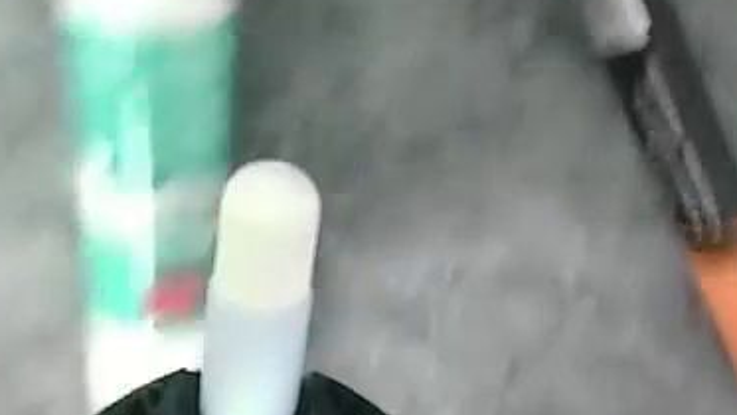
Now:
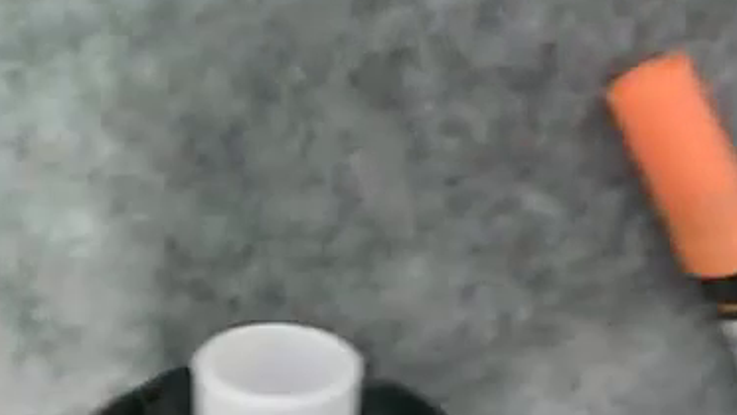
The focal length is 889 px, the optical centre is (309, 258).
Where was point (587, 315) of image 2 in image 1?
out of view
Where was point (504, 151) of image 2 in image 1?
out of view
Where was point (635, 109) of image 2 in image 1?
out of view
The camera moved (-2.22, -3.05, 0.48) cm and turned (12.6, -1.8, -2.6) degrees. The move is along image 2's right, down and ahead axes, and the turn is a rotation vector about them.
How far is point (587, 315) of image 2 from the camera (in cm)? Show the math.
Match in image 1: out of view, so can't triangulate
Depth ≈ 12.0 cm
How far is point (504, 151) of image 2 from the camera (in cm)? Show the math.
Match in image 1: out of view, so can't triangulate
Depth ≈ 11.3 cm
